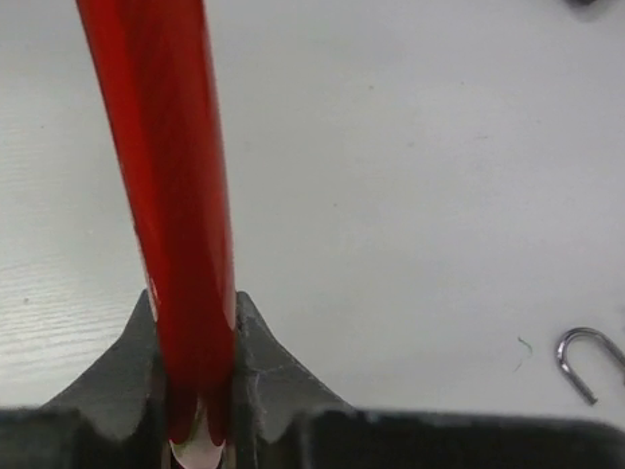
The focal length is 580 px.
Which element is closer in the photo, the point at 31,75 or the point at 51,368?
the point at 51,368

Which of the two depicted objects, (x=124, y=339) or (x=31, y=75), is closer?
(x=124, y=339)

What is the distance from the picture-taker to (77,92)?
31.9 cm

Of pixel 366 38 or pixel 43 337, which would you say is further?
pixel 366 38

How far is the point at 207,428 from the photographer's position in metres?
0.102

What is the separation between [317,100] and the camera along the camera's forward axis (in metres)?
0.352

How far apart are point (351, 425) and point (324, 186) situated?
29.6cm

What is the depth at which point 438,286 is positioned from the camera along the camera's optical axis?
322 mm

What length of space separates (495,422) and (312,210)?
0.944ft

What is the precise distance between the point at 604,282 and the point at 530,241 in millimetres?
43

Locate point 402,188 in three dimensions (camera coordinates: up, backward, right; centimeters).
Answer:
(2.6, -34.0, 4.8)

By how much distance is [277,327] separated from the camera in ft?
0.964

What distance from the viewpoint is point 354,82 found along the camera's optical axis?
1.189 feet

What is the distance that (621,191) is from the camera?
37.1 centimetres

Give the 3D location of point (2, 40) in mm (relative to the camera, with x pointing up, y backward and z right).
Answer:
(117, -322, -186)

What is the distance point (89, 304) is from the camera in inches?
10.87

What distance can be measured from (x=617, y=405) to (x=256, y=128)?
0.234m
